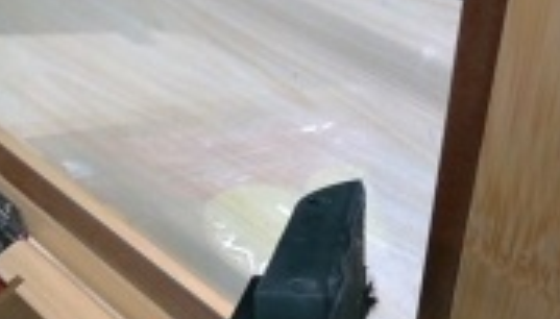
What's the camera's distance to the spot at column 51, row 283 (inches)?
Measured from the camera, the spot at column 51, row 283 is 8.1 inches away.
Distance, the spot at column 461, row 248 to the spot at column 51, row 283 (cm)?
The spot at column 51, row 283 lies at a distance from the spot at column 461, row 248 of about 15.1 centimeters.
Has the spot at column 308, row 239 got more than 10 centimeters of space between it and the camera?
no
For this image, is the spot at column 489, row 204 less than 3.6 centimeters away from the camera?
no
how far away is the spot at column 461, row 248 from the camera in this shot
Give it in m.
From where the picture was taken, the spot at column 461, row 248 is about 0.084 meters away.
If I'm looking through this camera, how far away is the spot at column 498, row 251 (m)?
The spot at column 498, row 251 is at a depth of 0.080 meters.
